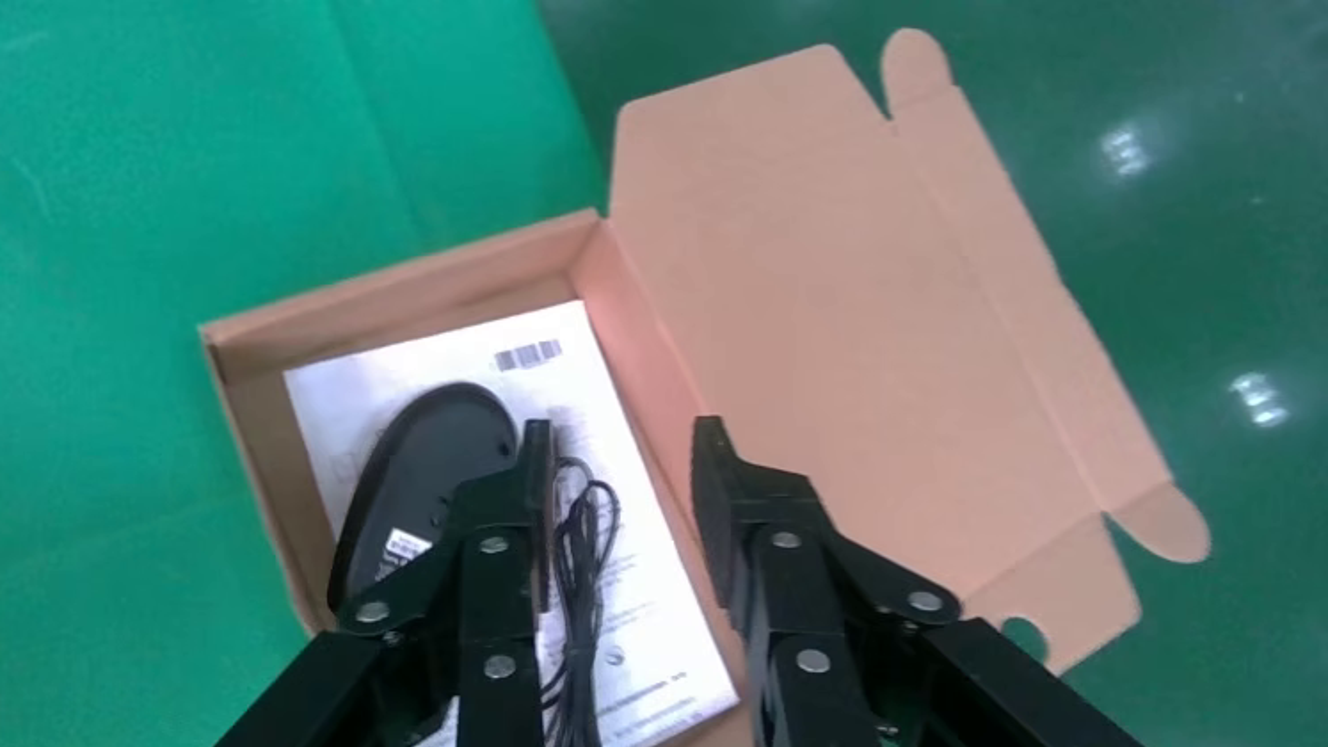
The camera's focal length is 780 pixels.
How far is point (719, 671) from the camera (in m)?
0.355
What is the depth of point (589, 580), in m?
0.339
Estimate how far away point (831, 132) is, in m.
0.375
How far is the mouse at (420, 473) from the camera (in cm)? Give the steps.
True size ≈ 9.6 cm
Endpoints: (334, 558), (497, 399)
Apparent size = √((497 − 334)² + (558 − 399)²) = 228 px
Distance from the camera = focal length × true size / apparent size = 780 × 9.6 / 228 = 32.8 cm
